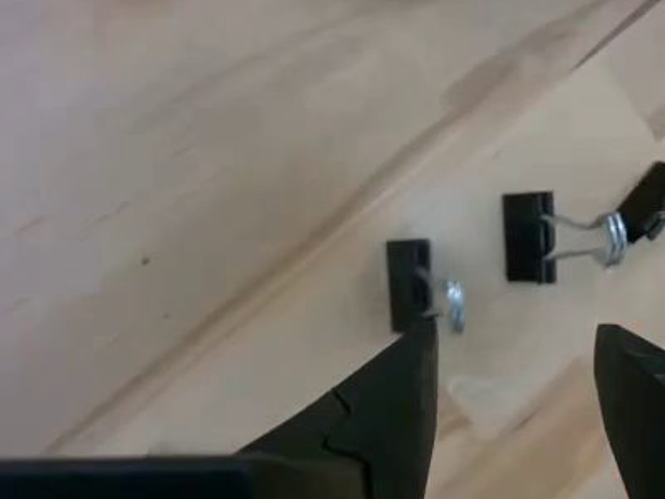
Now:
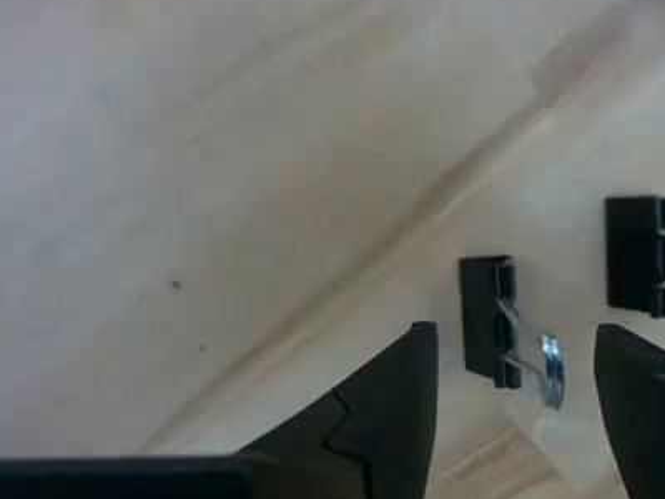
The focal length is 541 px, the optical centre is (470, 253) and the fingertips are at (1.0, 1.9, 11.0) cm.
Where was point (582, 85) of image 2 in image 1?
[484, 106]
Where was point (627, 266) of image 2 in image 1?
[519, 247]
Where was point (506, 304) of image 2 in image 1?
[424, 273]
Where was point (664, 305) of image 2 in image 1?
[546, 274]
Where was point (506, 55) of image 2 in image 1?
[424, 84]
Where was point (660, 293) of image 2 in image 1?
[544, 265]
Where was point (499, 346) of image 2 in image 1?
[418, 308]
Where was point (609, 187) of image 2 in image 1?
[505, 186]
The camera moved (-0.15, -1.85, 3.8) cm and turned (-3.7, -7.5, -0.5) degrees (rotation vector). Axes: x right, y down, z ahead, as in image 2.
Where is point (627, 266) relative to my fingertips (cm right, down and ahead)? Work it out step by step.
In image 1: (519, 247)
Lens distortion: small
With the camera's turn undone = (519, 247) rotated by (3.7, 7.5, 0.5) degrees = (592, 212)
Parallax in y = 212 - 266 = -54 px
Pixels from centre = 212 - 253 = -41 px
Depth = (focal length * move down - pixels from centre * move ahead) / parallax = (541 * (-1.85) - (-41) * 3.8) / (-54) = (-1000.85 - (-155.8)) / (-54) = -845.05 / (-54) = 15.6 cm
Right of the camera = (x - centre x) * depth / focal length = (627 - 470) * 15.6 / 541 = 4.5 cm
Down from the camera = (y - centre y) * depth / focal length = (266 - 253) * 15.6 / 541 = 0.4 cm
From the fingertips = (right, down, depth) - fingertips = (4.5, 0.4, 15.6) - (1.0, 1.9, 11.0) = (3.5, -1.5, 4.6) cm
Would closing now pinch that exact spot? no
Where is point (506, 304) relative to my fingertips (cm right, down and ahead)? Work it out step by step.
In image 1: (424, 273)
Lens distortion: small
With the camera's turn undone = (424, 273) rotated by (3.7, 7.5, 0.5) degrees = (495, 238)
Parallax in y = 238 - 304 = -66 px
Pixels from centre = 238 - 253 = -15 px
Depth = (focal length * move down - pixels from centre * move ahead) / parallax = (541 * (-1.85) - (-15) * 3.8) / (-66) = (-1000.85 - (-57)) / (-66) = -943.85 / (-66) = 14.3 cm
Right of the camera = (x - centre x) * depth / focal length = (506 - 470) * 14.3 / 541 = 1.0 cm
Down from the camera = (y - centre y) * depth / focal length = (304 - 253) * 14.3 / 541 = 1.3 cm
From the fingertips = (right, down, depth) - fingertips = (1.0, 1.3, 14.3) - (1.0, 1.9, 11.0) = (0.0, -0.6, 3.3) cm
Would closing now pinch that exact spot? no
